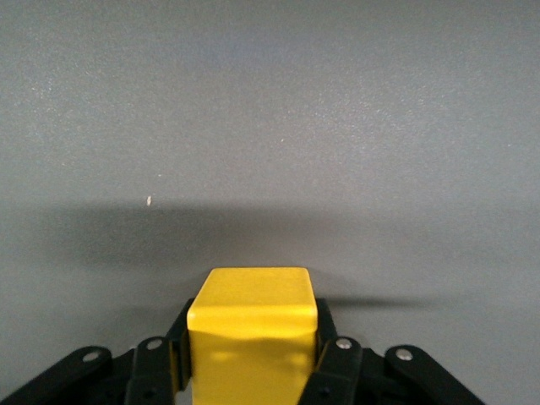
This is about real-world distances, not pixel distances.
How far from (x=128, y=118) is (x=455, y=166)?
0.163 meters

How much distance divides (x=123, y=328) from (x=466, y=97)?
21.0 cm

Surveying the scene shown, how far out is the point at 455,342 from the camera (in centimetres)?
17.2

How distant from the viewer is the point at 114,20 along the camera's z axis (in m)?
0.155

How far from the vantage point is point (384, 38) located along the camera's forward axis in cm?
15.4

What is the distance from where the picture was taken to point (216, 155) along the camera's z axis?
16.2 centimetres

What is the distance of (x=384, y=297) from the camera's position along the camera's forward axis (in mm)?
169

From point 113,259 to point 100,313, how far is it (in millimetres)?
31

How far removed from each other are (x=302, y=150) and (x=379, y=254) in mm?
66

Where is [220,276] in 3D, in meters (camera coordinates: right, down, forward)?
(-0.024, 0.035, 0.155)

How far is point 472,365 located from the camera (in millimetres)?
173

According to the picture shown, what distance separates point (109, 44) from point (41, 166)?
0.069m

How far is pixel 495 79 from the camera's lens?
15.6cm

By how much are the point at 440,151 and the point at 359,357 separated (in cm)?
10.8

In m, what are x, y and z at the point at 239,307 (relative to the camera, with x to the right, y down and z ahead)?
(-0.011, 0.040, 0.123)

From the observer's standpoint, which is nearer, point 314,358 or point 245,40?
point 314,358

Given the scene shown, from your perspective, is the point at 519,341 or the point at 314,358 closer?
the point at 314,358

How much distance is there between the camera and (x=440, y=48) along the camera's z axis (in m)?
0.155

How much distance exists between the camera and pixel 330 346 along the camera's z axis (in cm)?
11.3

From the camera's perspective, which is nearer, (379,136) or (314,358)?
(314,358)

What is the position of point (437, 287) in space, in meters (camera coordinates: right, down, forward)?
(0.087, 0.044, 0.168)
